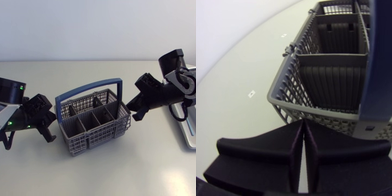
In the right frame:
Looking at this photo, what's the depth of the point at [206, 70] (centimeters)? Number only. 48.0
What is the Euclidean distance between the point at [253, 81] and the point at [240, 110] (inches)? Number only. 3.3
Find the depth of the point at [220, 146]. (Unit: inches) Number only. 1.6
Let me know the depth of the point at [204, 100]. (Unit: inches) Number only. 14.2
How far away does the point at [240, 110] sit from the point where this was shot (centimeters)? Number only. 26.7
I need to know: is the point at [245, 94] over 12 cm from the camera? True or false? true
